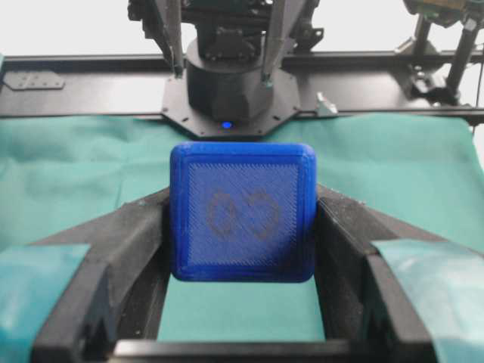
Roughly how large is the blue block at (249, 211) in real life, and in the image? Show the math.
Actual size: about 4.2 cm
Edge pixels: (170, 211), (315, 212)
Size in pixels = sqrt((315 - 170)^2 + (212 - 211)^2) = 145 px
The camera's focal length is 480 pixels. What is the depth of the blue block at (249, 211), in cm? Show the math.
Depth = focal length * actual size / size in pixels = 480 * 4.2 / 145 = 13.9 cm
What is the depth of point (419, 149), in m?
0.637
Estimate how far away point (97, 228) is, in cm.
11.5
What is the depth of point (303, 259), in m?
0.140
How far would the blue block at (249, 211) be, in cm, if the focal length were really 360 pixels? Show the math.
Depth = focal length * actual size / size in pixels = 360 * 4.2 / 145 = 10.4 cm
